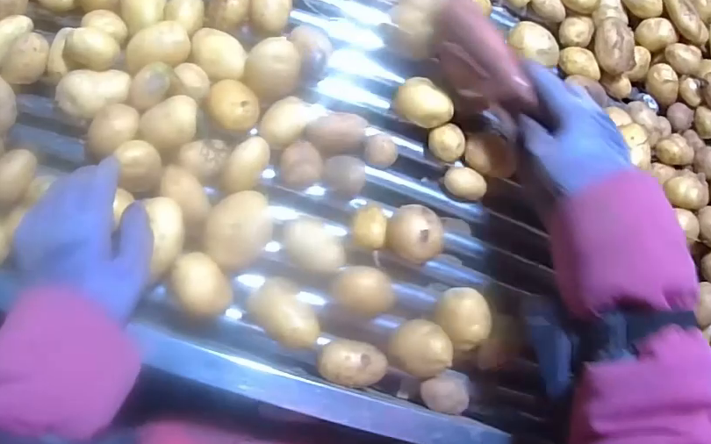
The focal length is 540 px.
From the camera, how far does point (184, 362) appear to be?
0.37m

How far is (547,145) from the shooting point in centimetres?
37.5

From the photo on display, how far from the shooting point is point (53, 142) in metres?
0.41

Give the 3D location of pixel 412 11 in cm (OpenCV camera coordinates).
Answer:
(5.4, -18.4, 44.8)

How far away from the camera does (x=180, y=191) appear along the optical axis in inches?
15.48

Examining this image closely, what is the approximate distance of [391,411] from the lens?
1.259 ft

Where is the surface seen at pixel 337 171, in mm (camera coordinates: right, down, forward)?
(-14, -41, 431)

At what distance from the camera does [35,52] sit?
1.229 feet

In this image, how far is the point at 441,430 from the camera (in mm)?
389

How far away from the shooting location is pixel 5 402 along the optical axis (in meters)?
0.24

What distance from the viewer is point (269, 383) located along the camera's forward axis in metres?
0.37
